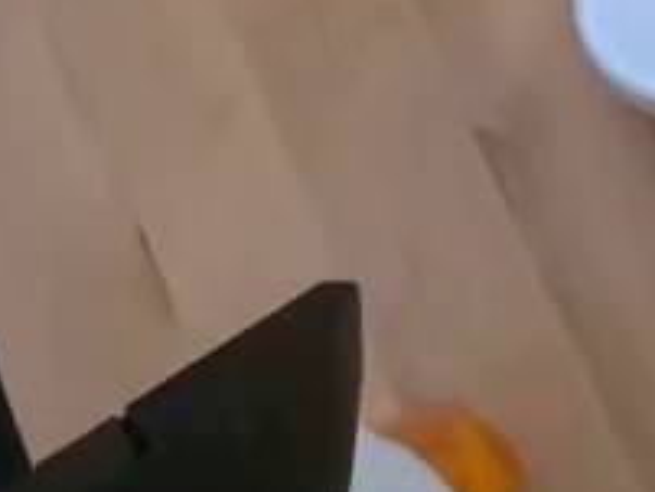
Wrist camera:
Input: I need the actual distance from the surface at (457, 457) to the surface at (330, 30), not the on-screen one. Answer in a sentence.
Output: My estimate is 0.113 m.
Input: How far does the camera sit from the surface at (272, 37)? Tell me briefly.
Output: Looks like 0.284 m.
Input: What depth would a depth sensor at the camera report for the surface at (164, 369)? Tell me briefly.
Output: About 0.296 m from the camera.
